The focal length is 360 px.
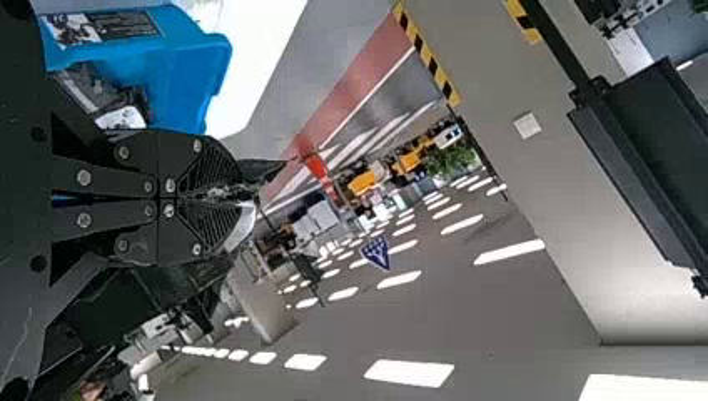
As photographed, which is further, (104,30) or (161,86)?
(161,86)

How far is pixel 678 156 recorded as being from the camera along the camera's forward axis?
1120mm

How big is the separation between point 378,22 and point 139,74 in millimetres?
2471

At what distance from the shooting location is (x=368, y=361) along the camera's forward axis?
364.2 cm

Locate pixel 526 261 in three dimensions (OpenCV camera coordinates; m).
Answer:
(1.770, 0.641, 3.696)

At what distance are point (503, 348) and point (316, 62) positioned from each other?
8.690ft

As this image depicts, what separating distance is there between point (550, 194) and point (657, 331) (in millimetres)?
1026

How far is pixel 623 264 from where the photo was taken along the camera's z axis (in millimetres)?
2135

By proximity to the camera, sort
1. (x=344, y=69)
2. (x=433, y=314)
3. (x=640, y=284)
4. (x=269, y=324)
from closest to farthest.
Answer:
(x=640, y=284), (x=344, y=69), (x=433, y=314), (x=269, y=324)

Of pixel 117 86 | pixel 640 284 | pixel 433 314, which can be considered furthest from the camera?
pixel 433 314

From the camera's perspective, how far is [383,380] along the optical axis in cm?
325.3

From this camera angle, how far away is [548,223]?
2355 millimetres

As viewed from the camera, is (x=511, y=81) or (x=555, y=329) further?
(x=555, y=329)

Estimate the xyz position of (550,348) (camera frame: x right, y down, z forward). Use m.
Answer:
(1.391, 1.062, 2.546)

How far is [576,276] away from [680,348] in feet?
1.98

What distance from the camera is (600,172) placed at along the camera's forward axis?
201.0 centimetres

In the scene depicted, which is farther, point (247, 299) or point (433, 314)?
point (247, 299)

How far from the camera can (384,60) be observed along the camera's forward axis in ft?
11.11

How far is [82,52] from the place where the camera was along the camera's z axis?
359mm

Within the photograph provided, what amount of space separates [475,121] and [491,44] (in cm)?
49.1

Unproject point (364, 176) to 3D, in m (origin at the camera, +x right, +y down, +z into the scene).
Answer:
(0.202, -0.445, 7.041)

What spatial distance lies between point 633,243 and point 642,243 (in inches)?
1.54

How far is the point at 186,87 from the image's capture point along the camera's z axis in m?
0.51
